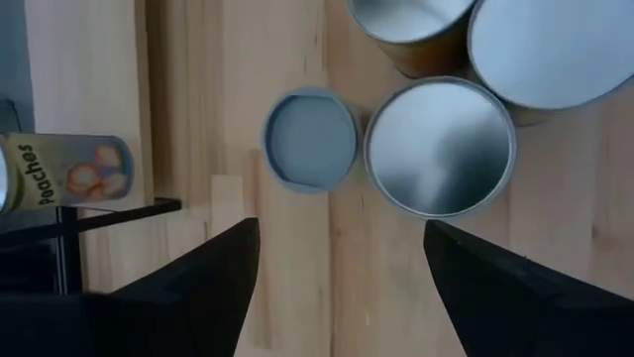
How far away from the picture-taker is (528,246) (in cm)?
22.9

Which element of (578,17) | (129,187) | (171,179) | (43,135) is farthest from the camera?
(171,179)

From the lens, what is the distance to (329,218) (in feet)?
0.949

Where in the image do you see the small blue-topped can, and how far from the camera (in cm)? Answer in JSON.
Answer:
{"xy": [311, 141], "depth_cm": 20.4}

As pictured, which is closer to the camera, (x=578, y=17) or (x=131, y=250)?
(x=578, y=17)

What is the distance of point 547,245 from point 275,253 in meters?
0.224

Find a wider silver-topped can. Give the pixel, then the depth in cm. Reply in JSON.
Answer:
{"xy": [440, 149], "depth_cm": 15.7}

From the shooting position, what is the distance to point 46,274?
0.448 metres

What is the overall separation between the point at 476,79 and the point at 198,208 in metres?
0.297

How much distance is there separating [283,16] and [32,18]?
0.315 metres

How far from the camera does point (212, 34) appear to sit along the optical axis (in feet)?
1.068

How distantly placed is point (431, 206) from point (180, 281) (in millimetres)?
126

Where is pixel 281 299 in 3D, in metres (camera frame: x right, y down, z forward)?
(-0.037, 0.117, 0.316)

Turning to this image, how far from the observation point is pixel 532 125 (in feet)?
0.720

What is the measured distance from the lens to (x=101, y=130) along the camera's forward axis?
0.337 meters

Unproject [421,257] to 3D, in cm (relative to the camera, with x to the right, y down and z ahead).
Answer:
(8.3, 6.1, 26.0)

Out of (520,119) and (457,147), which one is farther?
(520,119)

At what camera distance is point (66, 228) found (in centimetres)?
25.5

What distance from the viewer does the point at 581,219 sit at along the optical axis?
8.47 inches
